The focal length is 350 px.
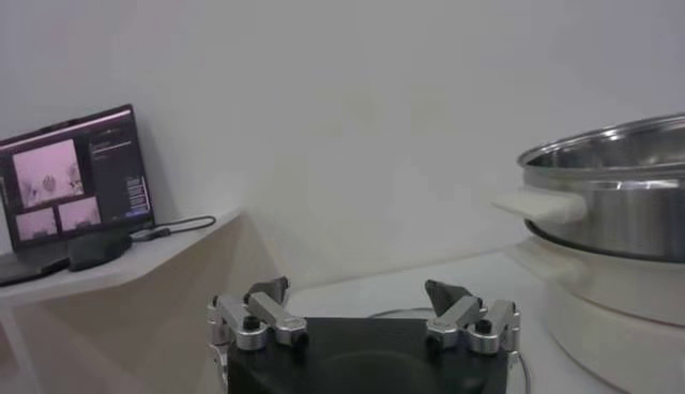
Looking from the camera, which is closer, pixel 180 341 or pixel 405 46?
pixel 405 46

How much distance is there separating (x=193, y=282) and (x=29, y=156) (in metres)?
0.461

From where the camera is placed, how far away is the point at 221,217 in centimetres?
67.3

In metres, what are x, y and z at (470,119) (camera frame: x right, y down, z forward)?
(0.241, -0.151, 0.671)

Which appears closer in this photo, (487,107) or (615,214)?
(615,214)

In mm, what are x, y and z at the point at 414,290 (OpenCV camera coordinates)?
(126, 165, 631)

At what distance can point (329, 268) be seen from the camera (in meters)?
0.756

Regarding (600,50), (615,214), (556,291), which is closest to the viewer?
(615,214)

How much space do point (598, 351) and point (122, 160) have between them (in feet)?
2.797

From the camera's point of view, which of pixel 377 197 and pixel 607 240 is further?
pixel 377 197

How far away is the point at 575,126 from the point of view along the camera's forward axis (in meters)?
0.649

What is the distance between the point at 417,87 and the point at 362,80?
108 mm

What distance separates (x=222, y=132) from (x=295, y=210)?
0.226 metres

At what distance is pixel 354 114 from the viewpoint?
0.697 metres

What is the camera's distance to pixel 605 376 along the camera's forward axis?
1.072 ft

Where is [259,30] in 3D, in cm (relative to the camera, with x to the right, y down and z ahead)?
(-16.8, -33.3, 69.5)

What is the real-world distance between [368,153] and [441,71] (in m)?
0.207

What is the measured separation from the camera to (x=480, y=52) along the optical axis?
649 millimetres

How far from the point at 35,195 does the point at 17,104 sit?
21.1 cm

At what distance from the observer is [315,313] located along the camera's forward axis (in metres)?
0.648

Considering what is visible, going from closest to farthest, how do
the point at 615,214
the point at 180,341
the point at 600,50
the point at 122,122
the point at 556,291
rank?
the point at 615,214
the point at 556,291
the point at 600,50
the point at 122,122
the point at 180,341

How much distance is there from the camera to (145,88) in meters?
0.747

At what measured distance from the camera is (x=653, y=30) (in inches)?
23.43
